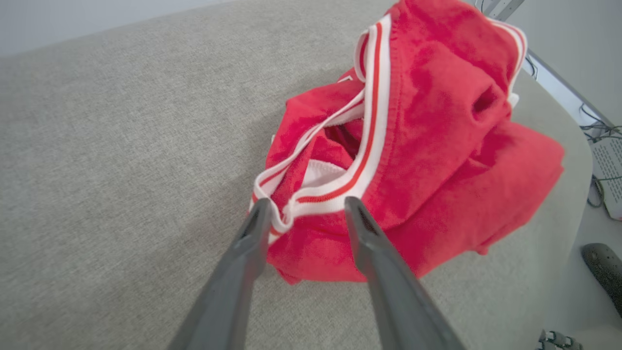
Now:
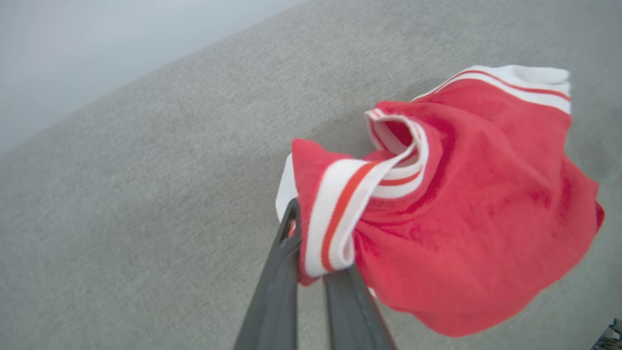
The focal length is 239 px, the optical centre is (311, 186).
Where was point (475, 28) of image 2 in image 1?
[346, 32]
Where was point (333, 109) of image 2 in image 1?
[173, 90]
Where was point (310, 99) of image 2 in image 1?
[147, 81]
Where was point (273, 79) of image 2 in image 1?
[107, 62]
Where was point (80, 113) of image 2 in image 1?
out of view
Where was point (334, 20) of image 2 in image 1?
[198, 18]
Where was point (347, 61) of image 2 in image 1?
[202, 50]
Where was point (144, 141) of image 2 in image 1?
out of view
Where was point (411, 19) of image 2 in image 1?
[281, 22]
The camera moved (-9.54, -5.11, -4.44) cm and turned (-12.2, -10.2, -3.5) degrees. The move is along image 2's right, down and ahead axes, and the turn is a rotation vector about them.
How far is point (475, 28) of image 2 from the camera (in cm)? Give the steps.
In image 1: (346, 32)
Lens distortion: too large to triangulate
Estimated depth ~ 27.6 cm
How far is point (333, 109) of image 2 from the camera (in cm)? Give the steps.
In image 1: (173, 90)
Lens distortion: small
Without the rotation = (173, 90) rotated by (12.2, 10.2, 3.5) degrees = (220, 28)
Parallax in x = 220 - 333 = -113 px
Pixels from centre = 220 - 311 = -91 px
Depth = (focal length * move right - pixels from centre * move ahead) / parallax = (239 * (-9.54) - (-91) * (-4.44)) / (-113) = (-2280.06 - 404.04) / (-113) = -2684.1 / (-113) = 23.8 cm
